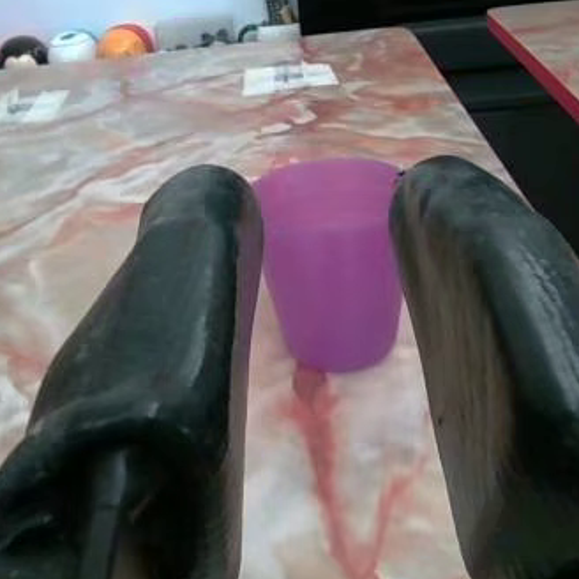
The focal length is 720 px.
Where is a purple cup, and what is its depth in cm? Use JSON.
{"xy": [327, 248], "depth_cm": 27.6}
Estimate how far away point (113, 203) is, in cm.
50.3
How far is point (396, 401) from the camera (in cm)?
30.0
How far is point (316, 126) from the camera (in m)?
0.61
